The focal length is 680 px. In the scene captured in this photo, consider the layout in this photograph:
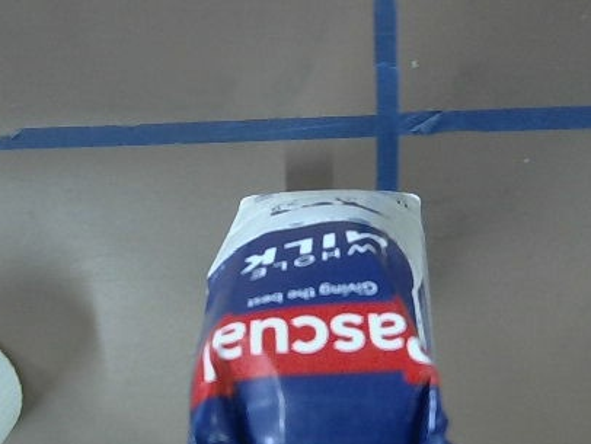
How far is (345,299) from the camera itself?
139 millimetres

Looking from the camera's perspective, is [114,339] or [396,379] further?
[114,339]

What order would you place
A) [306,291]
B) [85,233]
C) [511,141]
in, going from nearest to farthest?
[306,291], [511,141], [85,233]

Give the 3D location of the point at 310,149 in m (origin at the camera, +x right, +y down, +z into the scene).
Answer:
(0.007, -0.034, 0.319)

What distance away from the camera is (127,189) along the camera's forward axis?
12.92 inches

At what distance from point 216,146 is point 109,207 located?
6.2 cm

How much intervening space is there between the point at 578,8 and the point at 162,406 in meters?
0.277

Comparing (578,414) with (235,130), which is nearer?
(235,130)

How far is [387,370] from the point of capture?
126 millimetres

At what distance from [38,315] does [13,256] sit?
0.034m

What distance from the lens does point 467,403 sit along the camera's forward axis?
1.150ft

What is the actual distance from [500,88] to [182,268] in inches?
6.72

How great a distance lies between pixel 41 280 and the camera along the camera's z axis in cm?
34.3

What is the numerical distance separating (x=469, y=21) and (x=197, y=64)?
12.1 cm

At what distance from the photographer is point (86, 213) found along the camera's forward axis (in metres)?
0.332

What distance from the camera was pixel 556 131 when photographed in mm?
313

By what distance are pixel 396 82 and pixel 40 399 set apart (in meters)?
0.251

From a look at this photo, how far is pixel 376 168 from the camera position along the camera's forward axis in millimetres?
320

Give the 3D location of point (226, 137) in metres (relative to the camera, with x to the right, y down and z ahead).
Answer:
(-0.033, -0.039, 0.320)

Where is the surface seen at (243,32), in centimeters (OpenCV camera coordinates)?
(-2.3, -8.4, 30.7)

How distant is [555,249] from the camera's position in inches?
12.87

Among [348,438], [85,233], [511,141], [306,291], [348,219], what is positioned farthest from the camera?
[85,233]

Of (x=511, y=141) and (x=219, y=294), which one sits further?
(x=511, y=141)
